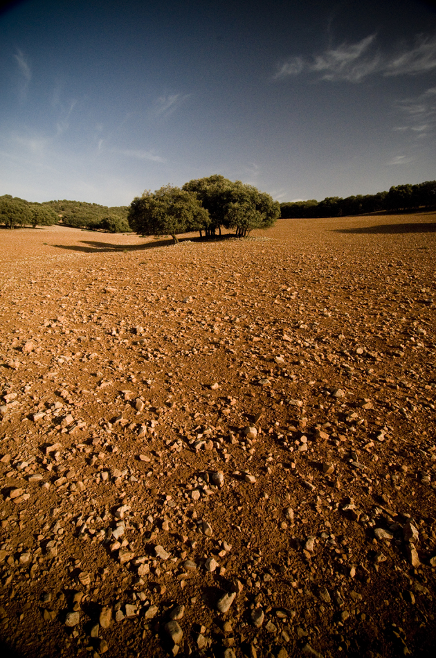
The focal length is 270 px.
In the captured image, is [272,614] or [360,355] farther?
[360,355]

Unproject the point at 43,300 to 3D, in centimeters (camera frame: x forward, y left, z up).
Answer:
(952, 606, 97)

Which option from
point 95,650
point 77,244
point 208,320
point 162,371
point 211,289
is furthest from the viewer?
point 77,244

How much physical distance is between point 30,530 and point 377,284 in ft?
40.4

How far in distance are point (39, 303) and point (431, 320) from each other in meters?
12.2

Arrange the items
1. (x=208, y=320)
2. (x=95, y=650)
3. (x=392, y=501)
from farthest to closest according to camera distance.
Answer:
(x=208, y=320), (x=392, y=501), (x=95, y=650)

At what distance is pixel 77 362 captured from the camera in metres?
5.88

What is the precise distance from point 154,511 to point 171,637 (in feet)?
3.43

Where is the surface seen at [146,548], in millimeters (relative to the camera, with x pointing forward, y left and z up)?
(2689, 702, -2152)

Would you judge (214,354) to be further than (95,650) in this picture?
Yes

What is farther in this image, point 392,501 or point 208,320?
point 208,320

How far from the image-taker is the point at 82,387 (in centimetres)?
508

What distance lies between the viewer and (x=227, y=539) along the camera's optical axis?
2.79 metres

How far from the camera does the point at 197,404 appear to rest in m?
4.71

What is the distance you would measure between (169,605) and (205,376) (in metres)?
3.46

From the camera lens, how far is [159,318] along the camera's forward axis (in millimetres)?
8211

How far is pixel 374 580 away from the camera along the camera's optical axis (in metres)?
2.49

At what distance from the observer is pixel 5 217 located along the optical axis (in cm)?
6462

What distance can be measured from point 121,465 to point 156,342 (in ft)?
11.8

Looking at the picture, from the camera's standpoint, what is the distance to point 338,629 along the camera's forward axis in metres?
2.20

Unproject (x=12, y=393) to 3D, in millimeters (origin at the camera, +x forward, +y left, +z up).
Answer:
(4766, 3562, -1123)

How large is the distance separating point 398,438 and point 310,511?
1853 mm

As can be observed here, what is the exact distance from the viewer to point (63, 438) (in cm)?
393
